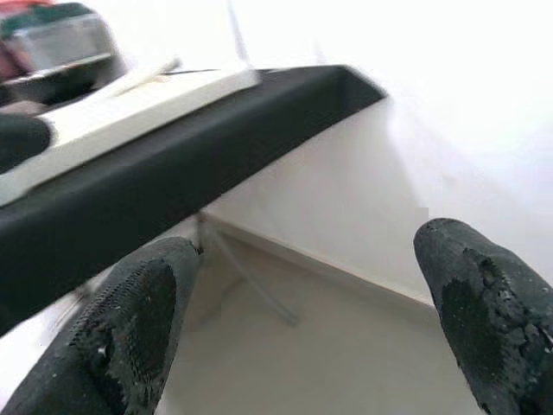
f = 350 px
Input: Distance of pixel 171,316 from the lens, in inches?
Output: About 3.2 inches.
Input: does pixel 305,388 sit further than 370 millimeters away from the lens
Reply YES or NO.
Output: YES.
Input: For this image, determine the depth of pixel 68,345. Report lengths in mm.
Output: About 58 millimeters.
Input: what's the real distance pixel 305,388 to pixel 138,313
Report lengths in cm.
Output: About 85.4 centimeters.
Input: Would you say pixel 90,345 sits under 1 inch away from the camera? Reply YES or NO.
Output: NO.
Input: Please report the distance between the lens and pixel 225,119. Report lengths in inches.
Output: About 17.8 inches.
